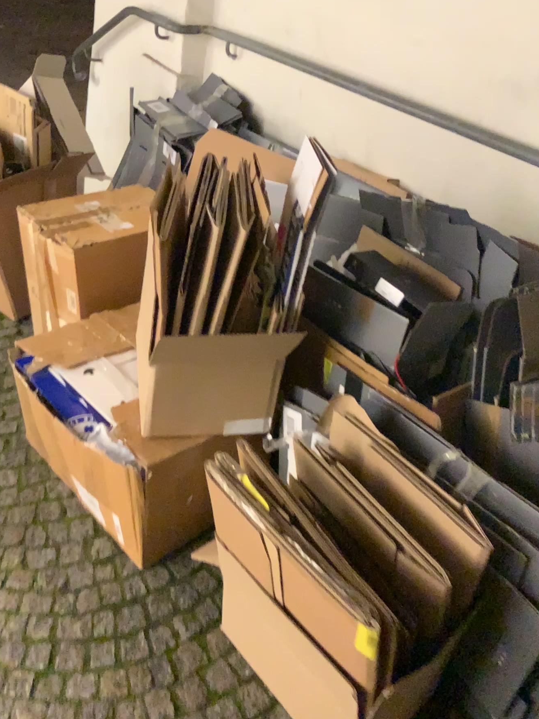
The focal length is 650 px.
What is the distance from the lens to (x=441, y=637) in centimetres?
113

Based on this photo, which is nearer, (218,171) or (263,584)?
(263,584)

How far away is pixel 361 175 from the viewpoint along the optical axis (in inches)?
80.5

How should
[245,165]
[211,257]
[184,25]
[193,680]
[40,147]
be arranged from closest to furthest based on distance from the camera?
[211,257]
[193,680]
[245,165]
[40,147]
[184,25]

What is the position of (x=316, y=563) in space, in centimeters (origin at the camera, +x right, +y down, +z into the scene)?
(7, 30, 96)

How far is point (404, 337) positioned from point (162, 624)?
0.81 meters

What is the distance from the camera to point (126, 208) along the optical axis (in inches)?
66.3

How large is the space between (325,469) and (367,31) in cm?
139

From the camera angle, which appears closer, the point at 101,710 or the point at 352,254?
the point at 101,710

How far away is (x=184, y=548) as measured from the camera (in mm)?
1606

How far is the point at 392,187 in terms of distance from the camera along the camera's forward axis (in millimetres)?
1918

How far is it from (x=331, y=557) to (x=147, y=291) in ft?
2.25

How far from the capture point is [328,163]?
3.99ft

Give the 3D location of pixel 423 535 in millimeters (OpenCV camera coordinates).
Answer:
(279, 321, 1182)

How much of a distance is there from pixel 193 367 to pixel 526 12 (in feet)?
3.74

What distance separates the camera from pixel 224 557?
124 cm

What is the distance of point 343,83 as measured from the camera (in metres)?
2.02

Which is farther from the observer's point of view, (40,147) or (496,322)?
(40,147)

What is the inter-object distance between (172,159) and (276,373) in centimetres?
66

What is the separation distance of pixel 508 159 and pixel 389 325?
61 centimetres

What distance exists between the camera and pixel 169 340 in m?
1.23

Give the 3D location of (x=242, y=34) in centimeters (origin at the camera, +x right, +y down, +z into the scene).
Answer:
(-10, -120, 240)

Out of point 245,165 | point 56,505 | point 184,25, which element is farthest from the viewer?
point 184,25
